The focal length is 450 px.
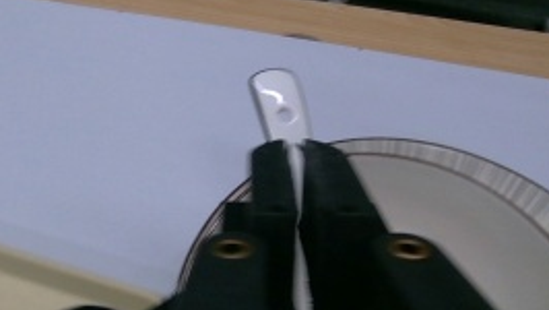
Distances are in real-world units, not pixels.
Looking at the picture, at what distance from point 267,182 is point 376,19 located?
35.2 cm

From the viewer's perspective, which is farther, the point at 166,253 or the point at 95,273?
the point at 166,253

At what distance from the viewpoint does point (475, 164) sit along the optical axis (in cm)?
21.9

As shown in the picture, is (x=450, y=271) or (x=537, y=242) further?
(x=537, y=242)

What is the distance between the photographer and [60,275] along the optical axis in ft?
0.643

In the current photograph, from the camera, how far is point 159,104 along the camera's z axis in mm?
291

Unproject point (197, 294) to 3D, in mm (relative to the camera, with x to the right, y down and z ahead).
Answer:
(-11, 19, 61)

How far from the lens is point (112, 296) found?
192 mm

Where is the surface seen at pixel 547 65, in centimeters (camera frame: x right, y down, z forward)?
(21.7, -7.2, 36.6)

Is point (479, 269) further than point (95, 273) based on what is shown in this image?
No

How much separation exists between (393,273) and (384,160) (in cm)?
9.9

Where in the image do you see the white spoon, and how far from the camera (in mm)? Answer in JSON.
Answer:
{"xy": [279, 108], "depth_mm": 144}

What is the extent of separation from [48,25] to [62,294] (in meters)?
0.243

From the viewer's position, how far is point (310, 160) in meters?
0.102

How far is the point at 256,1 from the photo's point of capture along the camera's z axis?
42.2 cm

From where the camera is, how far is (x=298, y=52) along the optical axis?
33.3cm

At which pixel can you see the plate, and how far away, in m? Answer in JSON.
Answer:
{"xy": [479, 224], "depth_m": 0.154}

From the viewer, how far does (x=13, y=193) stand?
9.45 inches

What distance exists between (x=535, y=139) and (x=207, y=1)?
29.5 centimetres
